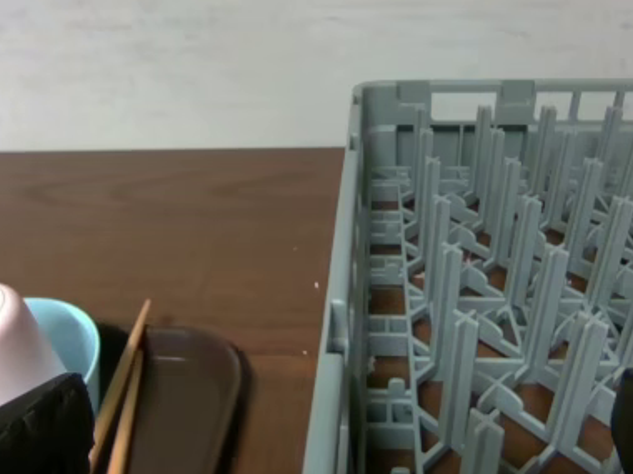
distant one of the spot at x=260, y=22, the spot at x=518, y=305 ... The spot at x=260, y=22
the spot at x=215, y=208 distance from lens ... 50.7 cm
the spot at x=577, y=228 behind the spot at x=142, y=393 (depth) ... 5.2 cm
estimated depth of the spot at x=328, y=137 ... 61.1 cm
the spot at x=179, y=195 depth estimate ... 53.4 cm
